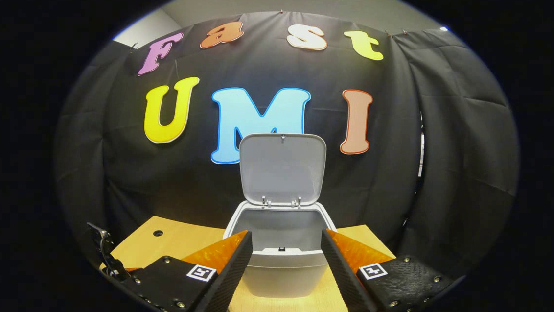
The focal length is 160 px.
Of the bin seen at <284, 267> and point <406, 209>, the more remote from the camera is point <406, 209>.
From the viewpoint of this photo, point <352, 123> is 53 cm away.
Judging by eye, point <179, 143> is 52 cm from the camera.
Of point <269, 115> and point <323, 223>, the one with the larger depth is point <269, 115>.
From the viewpoint of this photo, point <174, 236> is 47 cm away.
Judging by eye, point <183, 248> is 41 cm from the camera.
